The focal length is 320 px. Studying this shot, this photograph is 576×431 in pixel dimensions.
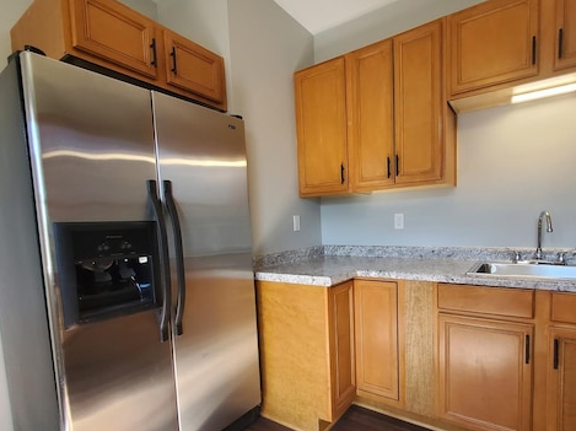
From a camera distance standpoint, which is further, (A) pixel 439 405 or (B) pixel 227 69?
(B) pixel 227 69

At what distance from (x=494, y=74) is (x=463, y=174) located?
62 centimetres

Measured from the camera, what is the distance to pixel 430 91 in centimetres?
187

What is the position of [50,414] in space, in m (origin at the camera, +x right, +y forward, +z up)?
(-0.87, 1.21, -0.74)

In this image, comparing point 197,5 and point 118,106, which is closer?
point 118,106

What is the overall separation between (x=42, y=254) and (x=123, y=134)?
1.70 feet

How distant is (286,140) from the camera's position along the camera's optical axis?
2404 mm

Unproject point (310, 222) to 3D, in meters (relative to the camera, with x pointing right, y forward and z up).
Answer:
(0.20, 2.60, -0.07)

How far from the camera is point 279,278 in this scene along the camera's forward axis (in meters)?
1.79

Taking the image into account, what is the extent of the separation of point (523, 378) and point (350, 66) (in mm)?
2045

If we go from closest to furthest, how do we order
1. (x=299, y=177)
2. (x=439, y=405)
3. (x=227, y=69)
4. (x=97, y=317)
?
(x=97, y=317) < (x=439, y=405) < (x=227, y=69) < (x=299, y=177)

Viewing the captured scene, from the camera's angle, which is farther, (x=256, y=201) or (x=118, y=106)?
(x=256, y=201)

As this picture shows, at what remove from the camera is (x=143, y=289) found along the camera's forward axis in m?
1.37

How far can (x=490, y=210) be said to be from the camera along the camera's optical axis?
76.1 inches

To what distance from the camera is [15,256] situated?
138 centimetres

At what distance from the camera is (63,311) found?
3.73 feet

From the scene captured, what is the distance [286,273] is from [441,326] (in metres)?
0.88

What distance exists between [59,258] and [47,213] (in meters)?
0.15

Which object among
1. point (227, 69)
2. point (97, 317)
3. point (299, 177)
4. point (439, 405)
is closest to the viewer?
point (97, 317)

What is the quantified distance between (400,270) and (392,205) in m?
0.78

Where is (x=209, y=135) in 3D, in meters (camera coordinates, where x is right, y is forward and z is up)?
(-0.37, 1.64, 0.37)

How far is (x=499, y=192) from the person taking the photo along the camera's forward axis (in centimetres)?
191

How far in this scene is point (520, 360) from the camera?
1321 millimetres
